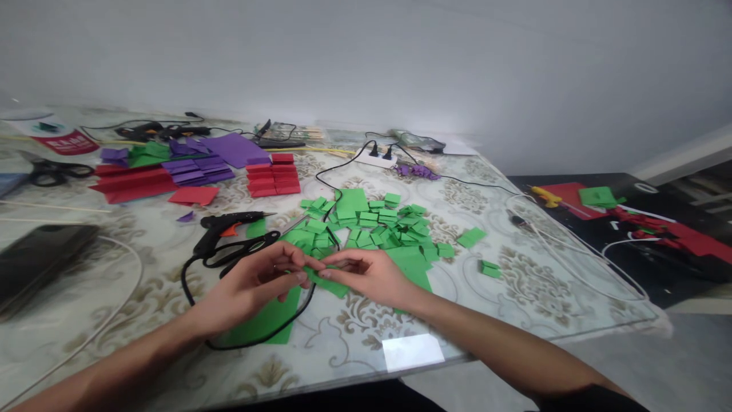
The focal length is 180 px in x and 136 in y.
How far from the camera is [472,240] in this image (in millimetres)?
417

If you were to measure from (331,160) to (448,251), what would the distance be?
0.453 m

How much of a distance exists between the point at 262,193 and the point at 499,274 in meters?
0.545

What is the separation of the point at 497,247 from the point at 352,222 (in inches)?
13.35

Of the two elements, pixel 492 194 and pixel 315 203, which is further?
pixel 492 194

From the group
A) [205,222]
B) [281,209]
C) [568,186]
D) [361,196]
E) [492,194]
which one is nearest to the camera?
[205,222]

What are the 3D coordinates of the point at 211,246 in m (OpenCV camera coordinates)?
(-0.239, 0.092, 0.298)

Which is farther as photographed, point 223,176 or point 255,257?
point 223,176

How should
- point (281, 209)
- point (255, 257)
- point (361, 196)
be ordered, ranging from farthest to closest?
point (361, 196) > point (281, 209) > point (255, 257)

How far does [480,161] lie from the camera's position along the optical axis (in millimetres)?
707

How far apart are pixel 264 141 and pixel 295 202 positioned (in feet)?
1.024

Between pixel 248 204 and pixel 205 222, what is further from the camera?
pixel 248 204

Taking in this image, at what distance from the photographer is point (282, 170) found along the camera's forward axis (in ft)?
1.471

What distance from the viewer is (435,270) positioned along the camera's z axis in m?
0.349

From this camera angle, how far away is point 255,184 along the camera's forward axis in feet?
1.297

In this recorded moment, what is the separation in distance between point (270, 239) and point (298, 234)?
0.050 m

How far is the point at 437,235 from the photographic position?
1.357ft

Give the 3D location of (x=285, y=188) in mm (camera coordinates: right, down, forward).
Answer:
(-166, -49, 421)

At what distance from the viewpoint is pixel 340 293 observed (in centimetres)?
25.0

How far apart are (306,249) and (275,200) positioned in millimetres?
176

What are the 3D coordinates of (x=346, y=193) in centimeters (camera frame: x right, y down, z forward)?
(-2.6, -3.7, 45.0)

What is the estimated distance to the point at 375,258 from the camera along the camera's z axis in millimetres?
248

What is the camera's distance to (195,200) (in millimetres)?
363
